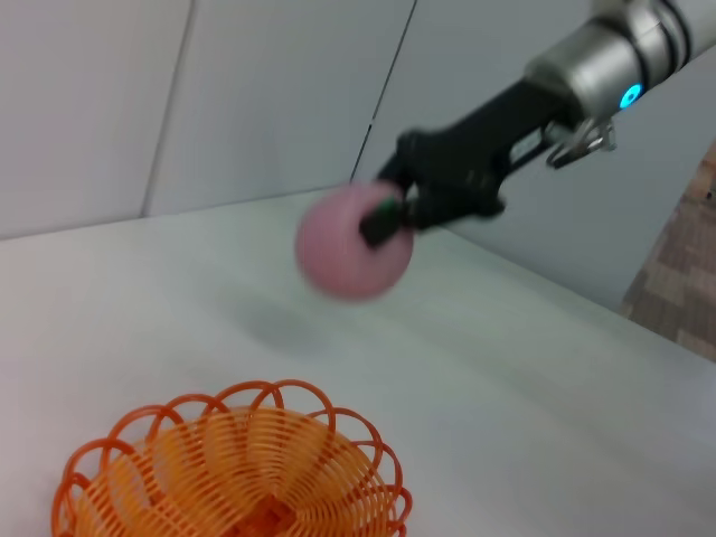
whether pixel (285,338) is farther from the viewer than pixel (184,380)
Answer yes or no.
Yes.
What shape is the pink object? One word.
Round
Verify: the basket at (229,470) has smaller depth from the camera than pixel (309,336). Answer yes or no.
Yes.
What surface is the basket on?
A white tabletop
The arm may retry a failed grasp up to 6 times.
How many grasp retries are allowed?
Up to 6 retries are allowed.
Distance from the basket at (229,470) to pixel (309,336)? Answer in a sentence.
The 3D distance between pixel (309,336) and the basket at (229,470) comes to 19.2 cm.
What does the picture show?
A robot arm holds a pink, rounded object above a white table with an orange woven basket on it.
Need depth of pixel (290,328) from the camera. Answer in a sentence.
Judging by eye, pixel (290,328) is 51.0 cm from the camera.
